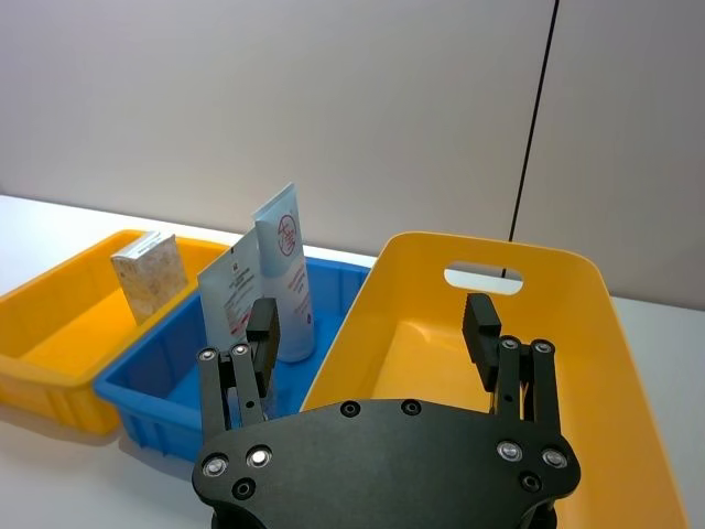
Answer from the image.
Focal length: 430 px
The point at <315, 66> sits 51.4 cm from the camera.
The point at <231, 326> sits 32.3 cm from the camera.
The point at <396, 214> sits 58.9 cm from the camera.
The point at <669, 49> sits 39.6 cm from the camera.
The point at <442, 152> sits 52.1 cm from the camera.
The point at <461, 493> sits 9.9 cm from the camera.
